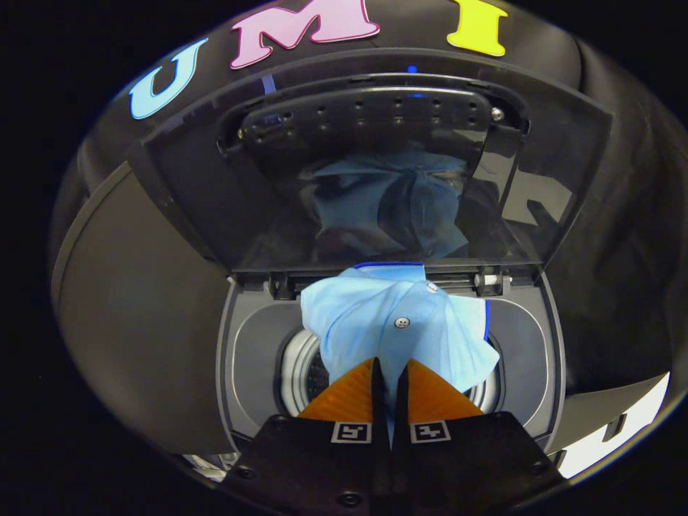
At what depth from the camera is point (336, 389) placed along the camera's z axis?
10.2 cm

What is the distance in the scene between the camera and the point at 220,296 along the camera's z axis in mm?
318

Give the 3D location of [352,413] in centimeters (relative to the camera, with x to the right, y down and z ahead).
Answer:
(0.0, 7.5, 7.9)

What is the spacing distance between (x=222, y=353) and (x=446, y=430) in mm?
261

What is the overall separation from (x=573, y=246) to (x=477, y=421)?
0.728m

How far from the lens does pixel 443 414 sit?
6.9 centimetres

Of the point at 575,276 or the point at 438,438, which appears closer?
the point at 438,438

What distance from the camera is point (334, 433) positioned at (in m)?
0.060

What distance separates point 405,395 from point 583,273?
69.0cm

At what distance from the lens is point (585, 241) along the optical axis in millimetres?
412

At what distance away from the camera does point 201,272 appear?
0.955ft

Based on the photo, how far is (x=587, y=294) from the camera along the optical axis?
0.359m

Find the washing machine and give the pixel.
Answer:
(250, 358)

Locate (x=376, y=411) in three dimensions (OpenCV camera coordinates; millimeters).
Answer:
(10, 75, 80)

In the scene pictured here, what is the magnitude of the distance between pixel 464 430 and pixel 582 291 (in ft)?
2.189

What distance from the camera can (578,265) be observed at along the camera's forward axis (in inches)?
15.93
